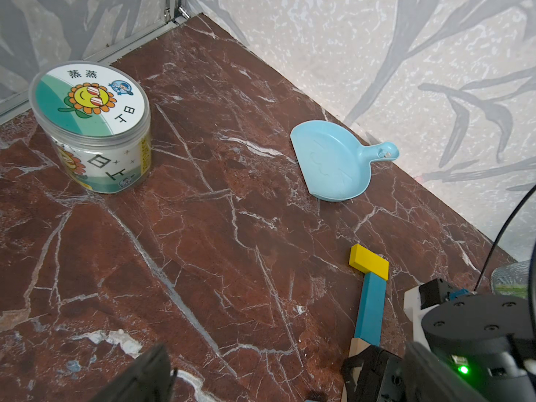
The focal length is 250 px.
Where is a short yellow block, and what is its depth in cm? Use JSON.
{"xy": [366, 260], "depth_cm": 36.4}
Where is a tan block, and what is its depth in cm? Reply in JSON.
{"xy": [356, 343], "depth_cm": 30.8}
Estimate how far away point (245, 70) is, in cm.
44.5
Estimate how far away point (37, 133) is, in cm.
26.2
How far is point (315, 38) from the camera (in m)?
0.435
